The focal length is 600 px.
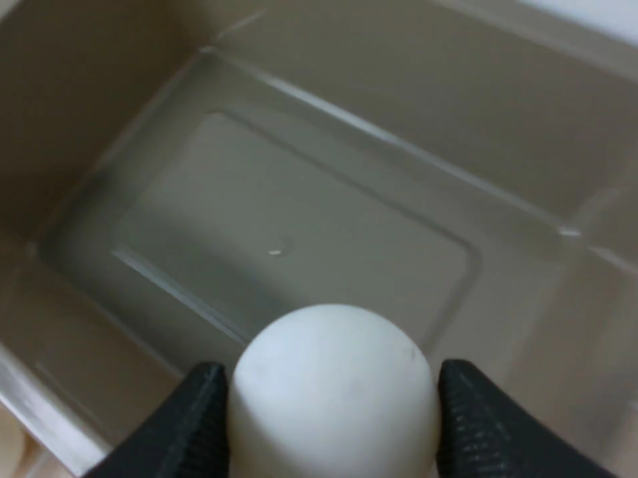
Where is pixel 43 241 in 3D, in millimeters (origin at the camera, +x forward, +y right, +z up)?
(332, -152, -2)

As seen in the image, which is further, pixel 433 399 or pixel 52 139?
pixel 52 139

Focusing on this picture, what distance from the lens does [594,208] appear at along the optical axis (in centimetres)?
26.8

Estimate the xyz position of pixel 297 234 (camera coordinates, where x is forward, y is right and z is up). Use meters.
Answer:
(0.312, -0.011, 0.002)

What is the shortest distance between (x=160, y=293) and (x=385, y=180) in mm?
131

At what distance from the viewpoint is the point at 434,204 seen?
0.31 m

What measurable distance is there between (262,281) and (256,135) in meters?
0.09

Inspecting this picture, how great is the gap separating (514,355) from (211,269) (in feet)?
0.50

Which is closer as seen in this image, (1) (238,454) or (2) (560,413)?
(1) (238,454)

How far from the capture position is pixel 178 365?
0.953ft

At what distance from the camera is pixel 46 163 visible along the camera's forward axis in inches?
12.91

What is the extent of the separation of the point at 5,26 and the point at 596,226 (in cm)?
28.8

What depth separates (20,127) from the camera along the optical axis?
0.31m

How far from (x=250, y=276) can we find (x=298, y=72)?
4.83 inches

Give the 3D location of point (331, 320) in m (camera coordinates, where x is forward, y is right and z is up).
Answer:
(0.106, 0.002, -0.014)

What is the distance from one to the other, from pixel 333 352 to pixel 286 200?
226 millimetres

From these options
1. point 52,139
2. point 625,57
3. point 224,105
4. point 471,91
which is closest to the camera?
point 625,57

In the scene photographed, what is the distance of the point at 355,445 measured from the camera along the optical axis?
0.09m

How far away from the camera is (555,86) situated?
0.24 metres

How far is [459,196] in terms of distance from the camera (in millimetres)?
308

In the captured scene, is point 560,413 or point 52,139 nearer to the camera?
point 560,413

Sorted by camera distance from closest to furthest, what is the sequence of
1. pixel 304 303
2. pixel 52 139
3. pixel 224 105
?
pixel 304 303
pixel 52 139
pixel 224 105

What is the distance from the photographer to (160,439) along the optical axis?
0.282 ft
